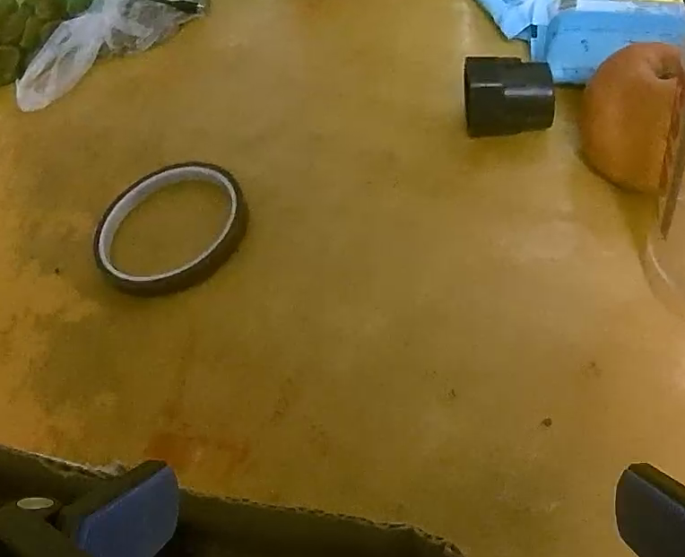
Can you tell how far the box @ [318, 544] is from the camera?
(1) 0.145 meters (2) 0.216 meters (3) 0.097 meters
2
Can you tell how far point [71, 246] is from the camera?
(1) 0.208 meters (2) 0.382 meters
2
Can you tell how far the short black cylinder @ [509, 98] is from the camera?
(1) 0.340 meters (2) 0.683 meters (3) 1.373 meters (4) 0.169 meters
1
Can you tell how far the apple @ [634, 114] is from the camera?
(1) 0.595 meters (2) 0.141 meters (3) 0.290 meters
3
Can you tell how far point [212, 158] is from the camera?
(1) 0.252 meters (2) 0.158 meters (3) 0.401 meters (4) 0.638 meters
3
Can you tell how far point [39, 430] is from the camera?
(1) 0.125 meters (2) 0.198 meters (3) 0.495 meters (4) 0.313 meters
4
